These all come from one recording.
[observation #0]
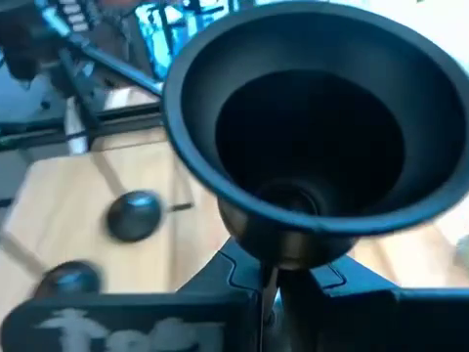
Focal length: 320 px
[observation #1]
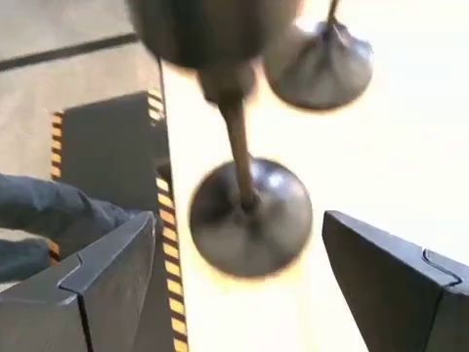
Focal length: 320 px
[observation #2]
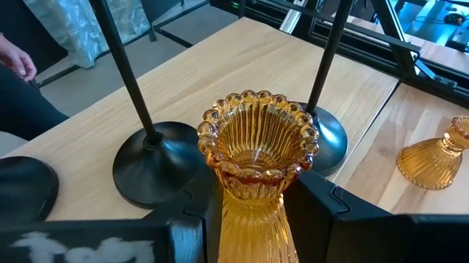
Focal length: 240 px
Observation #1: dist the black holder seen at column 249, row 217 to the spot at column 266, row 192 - 0.6 inches.
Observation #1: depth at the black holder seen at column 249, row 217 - 6.2 inches.
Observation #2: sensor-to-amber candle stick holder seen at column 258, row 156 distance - 4.1 inches.
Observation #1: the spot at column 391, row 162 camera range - 7.3 inches.
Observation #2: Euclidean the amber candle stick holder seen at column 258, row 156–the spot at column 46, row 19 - 82.9 inches.
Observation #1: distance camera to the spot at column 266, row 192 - 6.4 inches.
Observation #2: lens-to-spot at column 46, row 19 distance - 63.0 inches.
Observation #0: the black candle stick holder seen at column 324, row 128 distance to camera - 3.2 inches.
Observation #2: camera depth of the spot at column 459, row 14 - 71.1 inches.
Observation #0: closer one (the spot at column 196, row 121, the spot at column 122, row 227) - The spot at column 196, row 121.
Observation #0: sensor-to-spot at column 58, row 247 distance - 13.8 inches.
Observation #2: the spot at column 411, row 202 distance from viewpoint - 11.9 inches.
